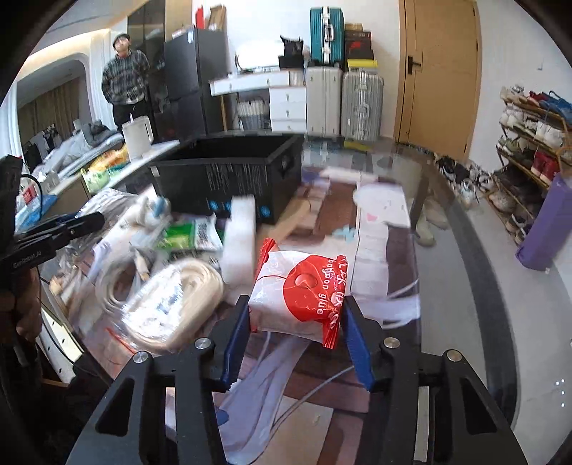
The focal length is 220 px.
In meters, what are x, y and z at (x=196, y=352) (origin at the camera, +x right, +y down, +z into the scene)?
(-0.035, 0.036, 0.065)

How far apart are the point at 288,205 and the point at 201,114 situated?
91.58 inches

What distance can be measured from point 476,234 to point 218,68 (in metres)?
2.707

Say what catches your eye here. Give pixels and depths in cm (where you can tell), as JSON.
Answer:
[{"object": "white foam block", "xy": [240, 240], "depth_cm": 16.5}, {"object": "bag", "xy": [172, 300], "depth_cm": 13.3}, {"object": "red-and-white packet", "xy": [300, 297], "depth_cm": 10.8}, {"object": "person", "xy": [125, 82]}]

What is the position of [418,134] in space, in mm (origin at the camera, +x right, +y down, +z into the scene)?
(1330, -1241, 1896)

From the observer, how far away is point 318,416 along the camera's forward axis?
0.101 metres

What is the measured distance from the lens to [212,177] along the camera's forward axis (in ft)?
0.698

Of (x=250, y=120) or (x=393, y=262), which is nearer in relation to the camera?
(x=393, y=262)

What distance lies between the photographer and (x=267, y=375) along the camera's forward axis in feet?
0.404

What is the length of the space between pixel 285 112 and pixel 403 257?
6.569 feet

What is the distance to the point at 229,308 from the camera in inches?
6.31

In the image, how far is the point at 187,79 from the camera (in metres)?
1.594

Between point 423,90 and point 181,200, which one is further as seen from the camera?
point 423,90

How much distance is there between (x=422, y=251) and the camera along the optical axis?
207mm

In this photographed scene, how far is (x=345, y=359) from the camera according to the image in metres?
0.130

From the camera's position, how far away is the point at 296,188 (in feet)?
0.971

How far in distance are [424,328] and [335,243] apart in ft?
0.390

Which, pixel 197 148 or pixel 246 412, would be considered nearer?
pixel 246 412
